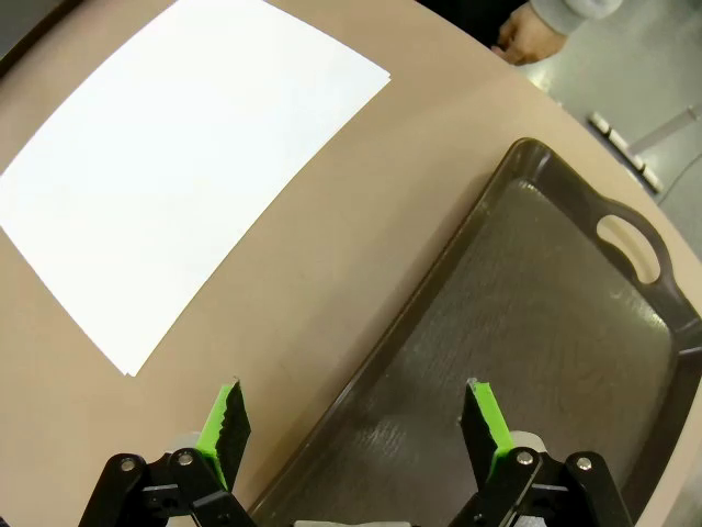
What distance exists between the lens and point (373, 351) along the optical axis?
22.4cm

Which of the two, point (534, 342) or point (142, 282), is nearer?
point (142, 282)

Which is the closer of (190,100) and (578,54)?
(190,100)

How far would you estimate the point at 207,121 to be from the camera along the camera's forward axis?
264mm

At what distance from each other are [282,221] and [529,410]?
0.718ft

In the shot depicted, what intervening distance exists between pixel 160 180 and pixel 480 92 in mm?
266

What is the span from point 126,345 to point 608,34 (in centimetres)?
263.7

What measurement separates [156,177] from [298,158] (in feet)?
0.340

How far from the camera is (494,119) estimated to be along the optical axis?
30.0 centimetres

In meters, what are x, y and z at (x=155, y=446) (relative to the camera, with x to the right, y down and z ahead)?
(-0.130, 0.111, 0.220)

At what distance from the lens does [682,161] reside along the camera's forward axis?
1503 mm

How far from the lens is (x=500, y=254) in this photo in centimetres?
27.2

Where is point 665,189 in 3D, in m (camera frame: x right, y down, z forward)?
(1.492, -0.415, 1.445)

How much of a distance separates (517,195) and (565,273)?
0.235ft

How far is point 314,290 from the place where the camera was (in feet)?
0.833

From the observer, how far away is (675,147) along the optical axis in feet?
4.971

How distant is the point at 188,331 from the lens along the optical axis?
0.779 ft

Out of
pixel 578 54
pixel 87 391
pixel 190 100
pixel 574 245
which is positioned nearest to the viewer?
pixel 87 391

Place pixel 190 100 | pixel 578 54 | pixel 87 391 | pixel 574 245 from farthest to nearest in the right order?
pixel 578 54
pixel 574 245
pixel 190 100
pixel 87 391

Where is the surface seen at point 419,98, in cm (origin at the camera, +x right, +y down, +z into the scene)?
(5.3, -14.2, 29.3)

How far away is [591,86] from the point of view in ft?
5.051

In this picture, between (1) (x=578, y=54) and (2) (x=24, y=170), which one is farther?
(1) (x=578, y=54)

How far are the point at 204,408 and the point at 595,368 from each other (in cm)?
29.0
